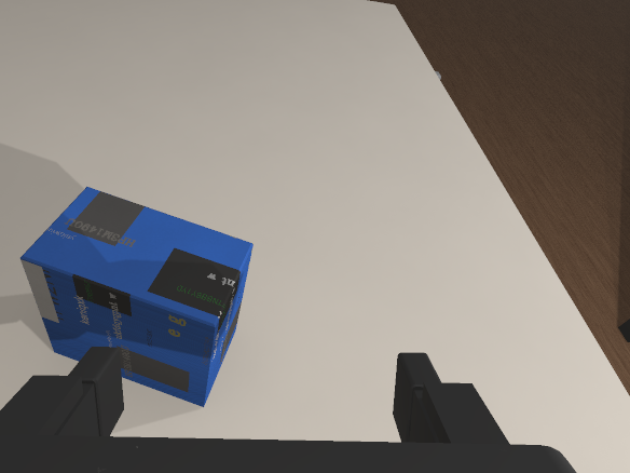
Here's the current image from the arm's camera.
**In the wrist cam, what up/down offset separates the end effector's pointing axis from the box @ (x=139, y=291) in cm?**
2.0 cm up

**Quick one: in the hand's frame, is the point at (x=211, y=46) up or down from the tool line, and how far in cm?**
13.9 cm up

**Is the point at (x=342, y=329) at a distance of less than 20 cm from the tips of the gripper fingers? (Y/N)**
Y

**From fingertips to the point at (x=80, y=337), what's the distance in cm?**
10.0 cm

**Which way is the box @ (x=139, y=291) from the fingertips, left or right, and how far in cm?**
4.6 cm to the left

